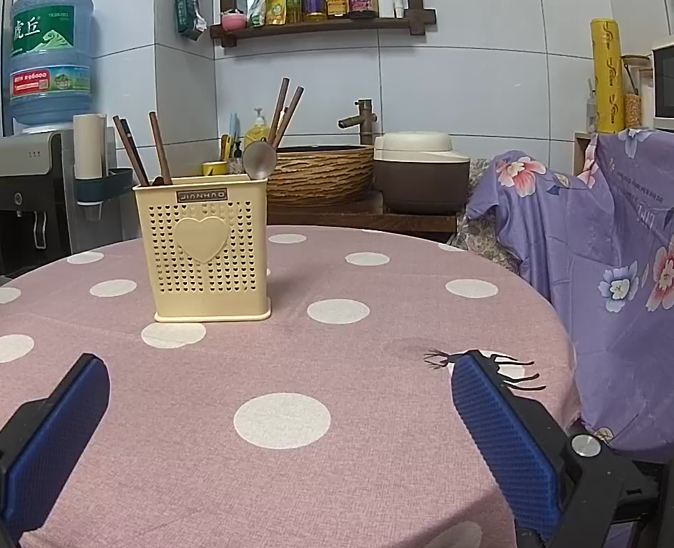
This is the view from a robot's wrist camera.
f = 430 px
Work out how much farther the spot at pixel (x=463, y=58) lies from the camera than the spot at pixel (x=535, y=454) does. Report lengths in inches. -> 46.5 in
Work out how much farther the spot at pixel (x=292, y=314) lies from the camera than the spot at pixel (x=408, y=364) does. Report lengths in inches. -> 4.0 in
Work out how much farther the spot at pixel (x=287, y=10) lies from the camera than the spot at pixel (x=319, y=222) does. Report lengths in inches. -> 7.1 in
